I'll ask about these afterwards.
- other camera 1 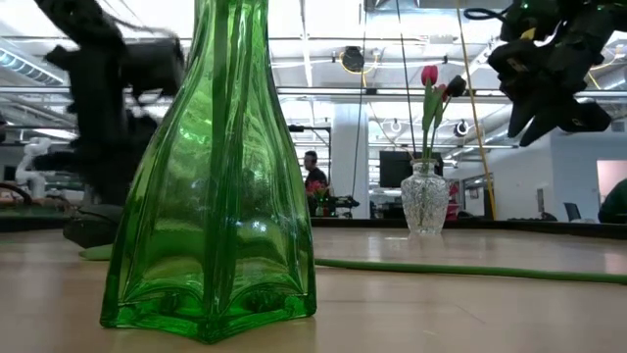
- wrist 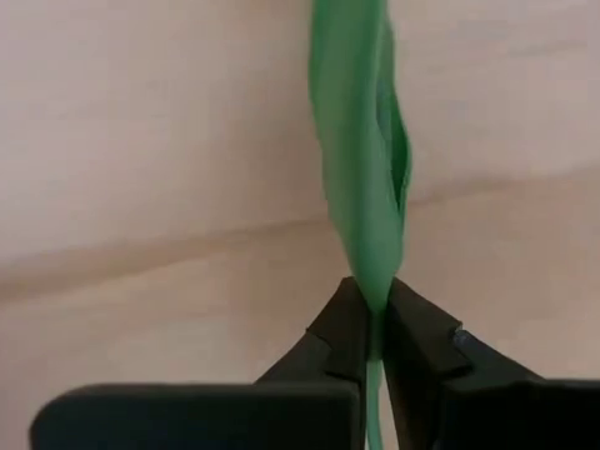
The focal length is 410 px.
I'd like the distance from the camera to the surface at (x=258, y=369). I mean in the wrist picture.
14 cm
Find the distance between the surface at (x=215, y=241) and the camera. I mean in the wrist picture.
13 cm
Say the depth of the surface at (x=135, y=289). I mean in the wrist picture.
13 cm
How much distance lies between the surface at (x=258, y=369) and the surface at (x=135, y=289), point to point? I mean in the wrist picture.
5 cm
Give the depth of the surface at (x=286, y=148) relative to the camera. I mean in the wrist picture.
13 cm
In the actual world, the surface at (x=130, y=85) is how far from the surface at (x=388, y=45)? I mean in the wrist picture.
8 cm
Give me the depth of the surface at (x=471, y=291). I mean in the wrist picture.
14 cm
